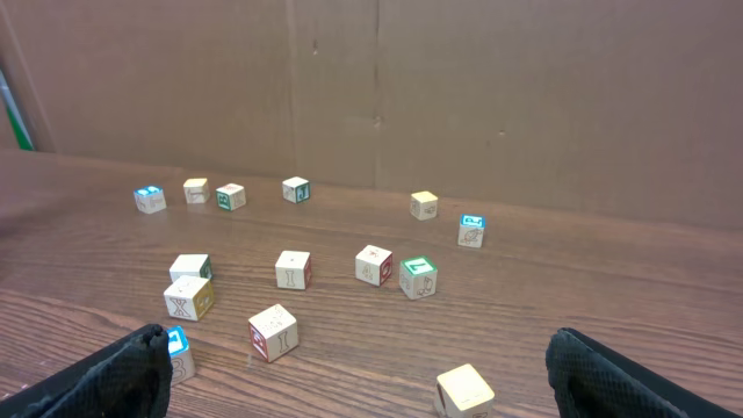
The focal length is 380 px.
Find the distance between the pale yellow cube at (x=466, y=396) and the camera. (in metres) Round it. I'd estimate 0.25 metres.
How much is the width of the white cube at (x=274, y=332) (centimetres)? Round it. About 4 centimetres, judging by the image.
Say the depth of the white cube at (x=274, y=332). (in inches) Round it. The camera is 12 inches from the white cube at (x=274, y=332).
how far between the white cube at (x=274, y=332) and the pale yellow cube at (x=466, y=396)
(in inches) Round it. roughly 6 inches
